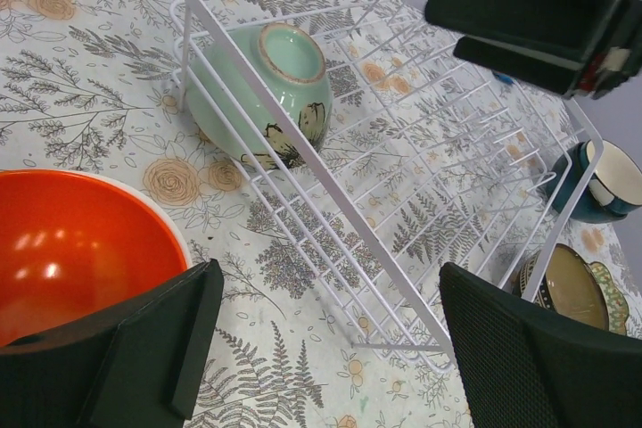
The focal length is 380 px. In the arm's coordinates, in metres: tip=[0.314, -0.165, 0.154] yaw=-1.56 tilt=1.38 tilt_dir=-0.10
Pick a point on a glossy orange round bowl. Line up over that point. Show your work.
Glossy orange round bowl: at (70, 244)
Going straight down, the gripper lands at: (218, 329)
Offset right in the image: about -0.095 m
Offset up in the image: about 0.030 m
Image right, in the arm's axes = (cos(yaw), sin(yaw)) = (cos(-1.56), sin(-1.56)) = (0.011, -1.000)
Image up, in the arm's axes = (-sin(yaw), cos(yaw)) = (1.000, 0.011)
Move = offset right * image right + offset up * image up = -0.095 * (0.011, -1.000) + 0.030 * (1.000, 0.011) = (0.029, 0.095) m
Goal = tip + move = (0.314, -0.165) + (0.029, 0.095) = (0.343, -0.070) m
Distance to move = sqrt(0.029^2 + 0.095^2) = 0.099 m
Lined up to begin with (within 0.02 m)? 0.099 >= 0.02, so no
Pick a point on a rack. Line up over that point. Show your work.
Rack: at (461, 160)
Going straight down, the gripper lands at: (218, 329)
Offset right in the image: about 0.278 m
Offset up in the image: about 0.241 m
Image right, in the arm's axes = (cos(yaw), sin(yaw)) = (cos(-1.56), sin(-1.56)) = (0.011, -1.000)
Image up, in the arm's axes = (-sin(yaw), cos(yaw)) = (1.000, 0.011)
Move = offset right * image right + offset up * image up = 0.278 * (0.011, -1.000) + 0.241 * (1.000, 0.011) = (0.244, -0.275) m
Goal = tip + move = (0.314, -0.165) + (0.244, -0.275) = (0.558, -0.440) m
Distance to move = sqrt(0.244^2 + (-0.275)^2) = 0.368 m
Lined up to begin with (within 0.02 m)? 0.368 >= 0.02, so no
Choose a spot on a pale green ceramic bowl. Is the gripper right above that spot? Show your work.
Pale green ceramic bowl: at (280, 49)
Going straight down, the gripper lands at: (218, 329)
Offset right in the image: about -0.009 m (measured parallel to the ground, though from here the point appears right of the landing spot)
Offset up in the image: about 0.175 m
Image right, in the arm's axes = (cos(yaw), sin(yaw)) = (cos(-1.56), sin(-1.56)) = (0.011, -1.000)
Image up, in the arm's axes = (-sin(yaw), cos(yaw)) = (1.000, 0.011)
Move = offset right * image right + offset up * image up = -0.009 * (0.011, -1.000) + 0.175 * (1.000, 0.011) = (0.175, 0.011) m
Goal = tip + move = (0.314, -0.165) + (0.175, 0.011) = (0.489, -0.154) m
Distance to move = sqrt(0.175^2 + 0.011^2) = 0.175 m
Lined up (within 0.02 m)? 0.175 >= 0.02, so no
